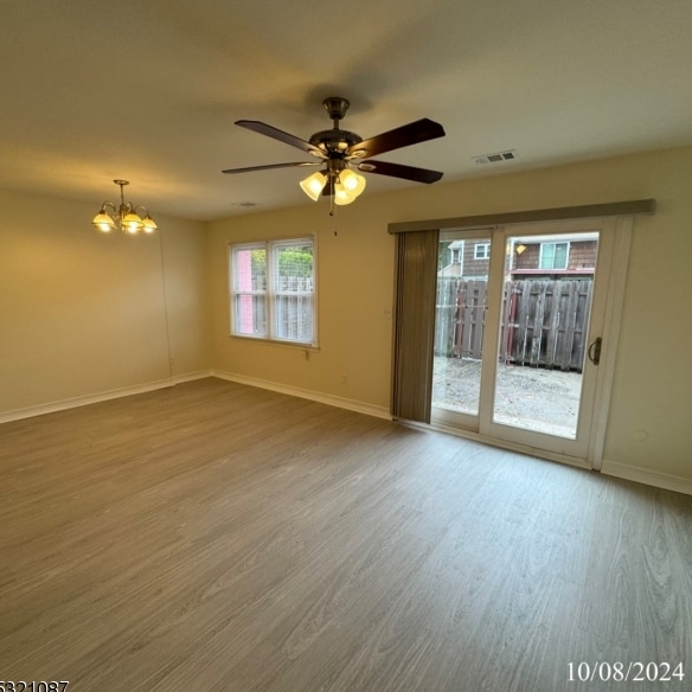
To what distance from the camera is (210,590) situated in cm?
187

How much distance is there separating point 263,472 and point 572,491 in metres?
2.46

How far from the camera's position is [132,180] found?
3.52 meters

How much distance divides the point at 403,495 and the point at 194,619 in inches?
60.8

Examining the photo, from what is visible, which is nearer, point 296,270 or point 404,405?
point 404,405

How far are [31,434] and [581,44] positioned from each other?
531 centimetres

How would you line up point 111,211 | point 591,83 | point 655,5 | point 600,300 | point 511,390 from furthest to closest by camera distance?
point 111,211 → point 511,390 → point 600,300 → point 591,83 → point 655,5

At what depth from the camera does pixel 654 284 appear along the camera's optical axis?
2.77 m

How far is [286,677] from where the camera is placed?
1.46m

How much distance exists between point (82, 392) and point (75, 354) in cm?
50

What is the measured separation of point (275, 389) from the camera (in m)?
5.41

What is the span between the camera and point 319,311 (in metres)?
4.74

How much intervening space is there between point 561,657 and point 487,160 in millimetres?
3174

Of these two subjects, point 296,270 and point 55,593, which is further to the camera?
point 296,270

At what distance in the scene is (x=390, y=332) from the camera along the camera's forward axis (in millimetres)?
4162

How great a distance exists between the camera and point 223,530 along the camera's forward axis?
233 cm

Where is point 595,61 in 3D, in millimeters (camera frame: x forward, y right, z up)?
(1651, 1133, 1294)

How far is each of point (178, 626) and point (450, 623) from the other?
1266 millimetres

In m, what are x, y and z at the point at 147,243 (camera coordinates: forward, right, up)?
(5.19, -2.85, 1.47)

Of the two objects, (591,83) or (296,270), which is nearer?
(591,83)

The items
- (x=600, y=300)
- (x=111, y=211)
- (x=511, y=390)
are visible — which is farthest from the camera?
(x=111, y=211)

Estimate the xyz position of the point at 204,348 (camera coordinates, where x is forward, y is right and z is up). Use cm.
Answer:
(616, -241, -5)

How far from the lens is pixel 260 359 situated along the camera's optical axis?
557cm
